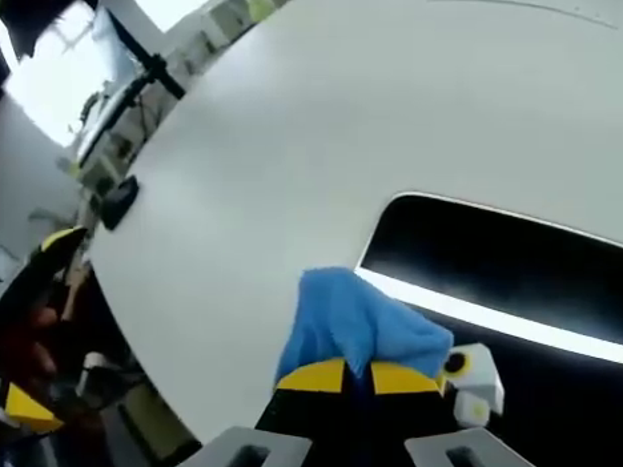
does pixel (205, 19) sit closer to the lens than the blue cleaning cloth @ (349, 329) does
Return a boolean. false
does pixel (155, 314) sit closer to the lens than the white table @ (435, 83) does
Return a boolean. false
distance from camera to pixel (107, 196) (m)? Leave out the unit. 0.394
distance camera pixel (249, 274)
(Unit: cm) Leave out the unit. 19.4
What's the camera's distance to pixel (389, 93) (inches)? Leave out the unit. 8.5
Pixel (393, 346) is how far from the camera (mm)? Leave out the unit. 99
